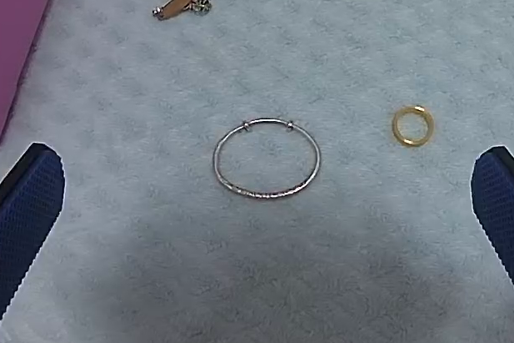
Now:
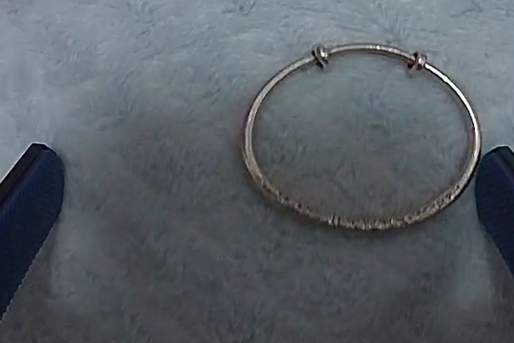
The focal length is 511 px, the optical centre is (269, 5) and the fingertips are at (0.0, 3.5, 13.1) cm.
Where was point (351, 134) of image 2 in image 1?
[260, 158]
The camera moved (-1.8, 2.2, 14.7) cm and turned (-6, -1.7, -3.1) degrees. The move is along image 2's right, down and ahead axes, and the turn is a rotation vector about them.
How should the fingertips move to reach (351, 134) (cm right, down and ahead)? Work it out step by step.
Match in image 1: (260, 158)
Lens distortion: small
Corrected for the turn = (260, 158) rotated by (6, 1.7, 3.1) degrees = (269, 101)
Parallax in x = 269 − 351 = -82 px
Pixels from centre = 269 − 269 = 0 px
Depth = (focal length × move right − pixels from centre × move ahead) / parallax = (511 × (-1.8) − 0 × 14.7) / (-82) = (-919.8 − 0) / (-82) = -919.8 / (-82) = 11.2 cm
Right of the camera = (x − centre x) × depth / focal length = (351 − 269) × 11.2 / 511 = 1.8 cm
Down from the camera = (y − centre y) × depth / focal length = (134 − 5) × 11.2 / 511 = 2.8 cm
Offset = (right, down, depth) − fingertips = (1.8, 2.8, 11.2) − (0.0, 3.5, 13.1) = (1.8, -0.7, -1.9) cm
Between the fingers? maybe
